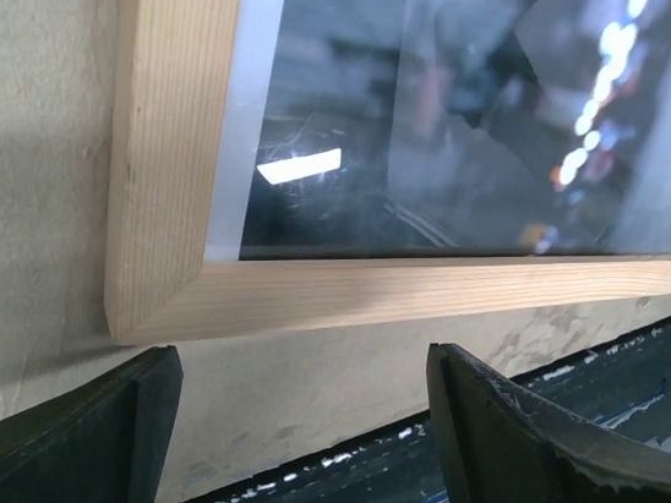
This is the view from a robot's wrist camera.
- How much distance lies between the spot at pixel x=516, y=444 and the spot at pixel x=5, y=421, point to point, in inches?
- The distance is about 3 in.
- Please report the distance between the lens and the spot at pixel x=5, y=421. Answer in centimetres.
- Approximately 9 cm.
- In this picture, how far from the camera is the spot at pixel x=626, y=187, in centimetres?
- Its depth is about 23 cm.
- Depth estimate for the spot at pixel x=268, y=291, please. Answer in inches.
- The spot at pixel x=268, y=291 sits about 6 in away.
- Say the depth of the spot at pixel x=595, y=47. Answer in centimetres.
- Around 18 cm.
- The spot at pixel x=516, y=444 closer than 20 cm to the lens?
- Yes
